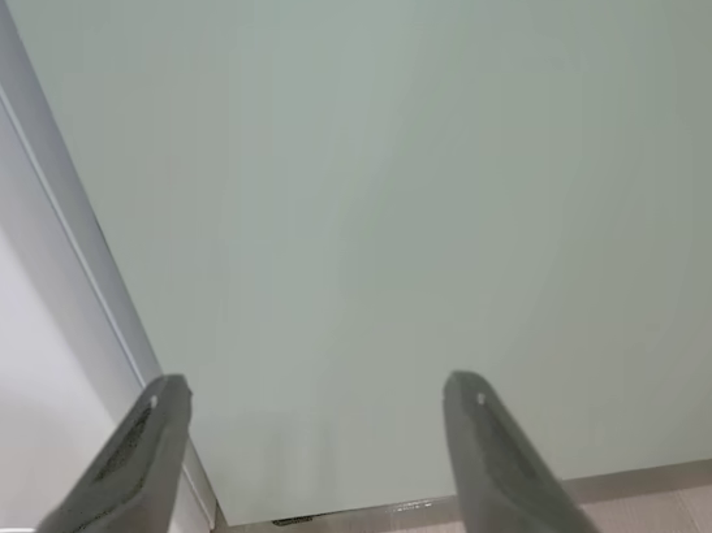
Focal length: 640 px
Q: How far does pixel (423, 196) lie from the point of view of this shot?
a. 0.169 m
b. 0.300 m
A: b
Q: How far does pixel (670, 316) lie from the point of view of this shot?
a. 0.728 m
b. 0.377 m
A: b
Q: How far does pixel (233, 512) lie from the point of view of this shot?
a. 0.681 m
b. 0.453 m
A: b
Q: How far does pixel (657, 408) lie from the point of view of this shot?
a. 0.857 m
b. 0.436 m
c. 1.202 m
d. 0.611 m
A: b
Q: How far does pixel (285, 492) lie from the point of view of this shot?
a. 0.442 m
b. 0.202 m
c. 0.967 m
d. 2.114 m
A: a
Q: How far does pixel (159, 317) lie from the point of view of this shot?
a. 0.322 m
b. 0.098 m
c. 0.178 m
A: a
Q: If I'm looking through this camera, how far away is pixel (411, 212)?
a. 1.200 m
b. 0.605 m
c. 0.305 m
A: c
